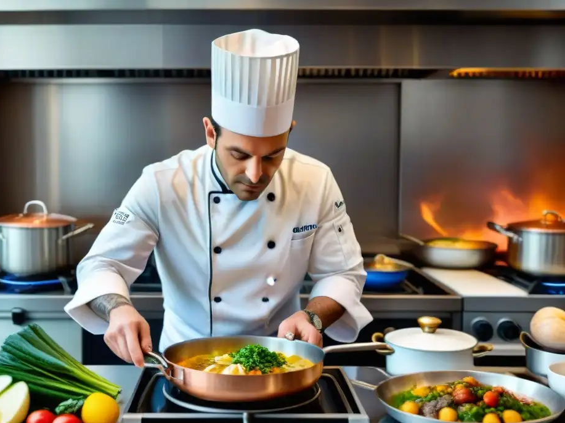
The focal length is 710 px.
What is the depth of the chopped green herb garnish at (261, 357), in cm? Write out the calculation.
Opposite edges: (229, 355), (286, 361)
Real span ~ 13.8 cm
Span in the image = sqrt((286 - 229)**2 + (361 - 355)**2) = 57 px
Depth = focal length * real span / span in the image = 710 * 13.8 / 57 = 171.9 cm
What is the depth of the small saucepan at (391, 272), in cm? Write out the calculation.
Opposite edges: (364, 267), (411, 267)
Real span ~ 21.5 cm
Span in the image = 411 - 364 = 47 px
Depth = focal length * real span / span in the image = 710 * 21.5 / 47 = 324.8 cm
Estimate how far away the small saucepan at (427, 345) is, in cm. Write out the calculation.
Opposite edges: (379, 353), (491, 344)
Real span ~ 31.2 cm
Span in the image = sqrt((491 - 379)**2 + (353 - 344)**2) = 112 px
Depth = focal length * real span / span in the image = 710 * 31.2 / 112 = 197.8 cm
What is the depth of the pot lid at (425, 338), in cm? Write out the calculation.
Opposite edges: (384, 338), (477, 341)
Real span ~ 26.4 cm
Span in the image = sqrt((477 - 384)**2 + (341 - 338)**2) = 93 px
Depth = focal length * real span / span in the image = 710 * 26.4 / 93 = 201.5 cm
